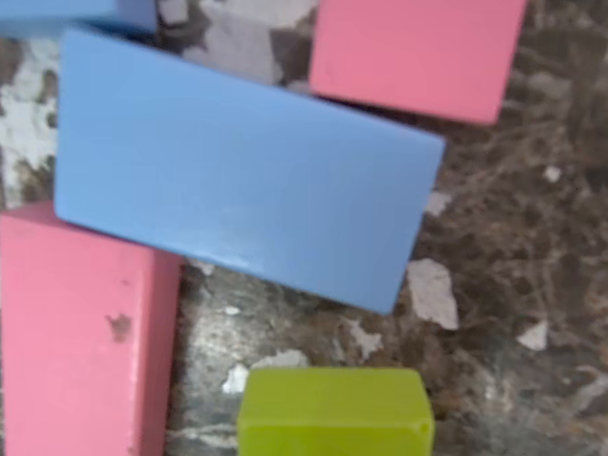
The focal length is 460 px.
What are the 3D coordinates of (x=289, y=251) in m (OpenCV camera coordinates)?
(-0.002, 0.004, 0.077)

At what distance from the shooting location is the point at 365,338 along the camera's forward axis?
0.09 m

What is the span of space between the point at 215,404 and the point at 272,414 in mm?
39

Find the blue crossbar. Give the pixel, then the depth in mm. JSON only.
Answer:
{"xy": [242, 169], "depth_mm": 75}

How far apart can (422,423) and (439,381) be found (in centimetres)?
3.0

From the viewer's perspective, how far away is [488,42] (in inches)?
2.66

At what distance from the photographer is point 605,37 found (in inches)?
3.10

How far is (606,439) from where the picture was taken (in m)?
0.09

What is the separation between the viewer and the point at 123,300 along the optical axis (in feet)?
0.27

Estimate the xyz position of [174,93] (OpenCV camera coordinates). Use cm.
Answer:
(-2.0, -1.9, 7.4)

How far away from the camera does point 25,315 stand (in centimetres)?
8.6

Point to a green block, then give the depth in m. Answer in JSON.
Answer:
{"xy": [334, 444], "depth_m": 0.067}

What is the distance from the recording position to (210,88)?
2.88 inches

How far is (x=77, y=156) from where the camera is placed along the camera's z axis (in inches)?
3.09

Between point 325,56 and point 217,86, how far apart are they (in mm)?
17

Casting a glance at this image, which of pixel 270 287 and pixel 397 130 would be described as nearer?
pixel 397 130

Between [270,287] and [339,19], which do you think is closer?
[339,19]

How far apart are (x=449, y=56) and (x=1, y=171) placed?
0.09 meters
